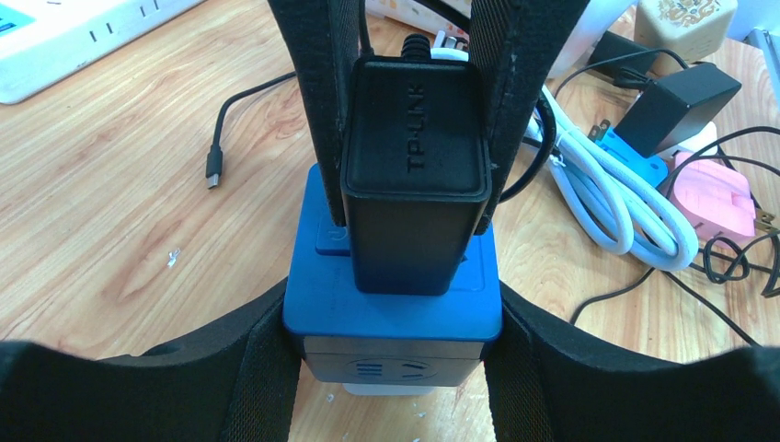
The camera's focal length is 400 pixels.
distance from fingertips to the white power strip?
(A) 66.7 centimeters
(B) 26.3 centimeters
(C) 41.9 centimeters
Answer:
B
